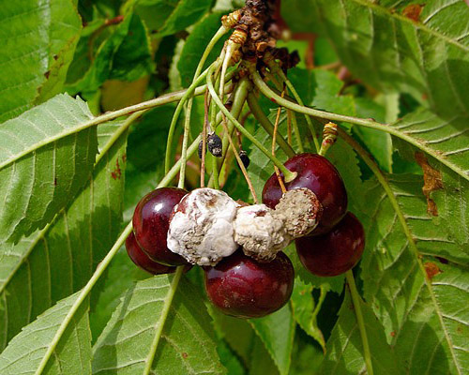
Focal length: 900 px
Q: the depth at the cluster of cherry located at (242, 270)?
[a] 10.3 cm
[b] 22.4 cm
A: [b] 22.4 cm
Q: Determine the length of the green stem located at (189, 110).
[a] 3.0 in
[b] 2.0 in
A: [b] 2.0 in
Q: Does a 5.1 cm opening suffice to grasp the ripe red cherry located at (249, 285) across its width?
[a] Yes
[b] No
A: [a] Yes
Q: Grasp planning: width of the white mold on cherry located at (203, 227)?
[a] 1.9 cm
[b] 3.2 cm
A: [a] 1.9 cm
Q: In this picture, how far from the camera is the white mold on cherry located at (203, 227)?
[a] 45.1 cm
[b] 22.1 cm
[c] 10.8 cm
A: [b] 22.1 cm
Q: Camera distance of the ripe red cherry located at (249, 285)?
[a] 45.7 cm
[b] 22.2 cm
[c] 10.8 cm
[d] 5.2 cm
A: [b] 22.2 cm
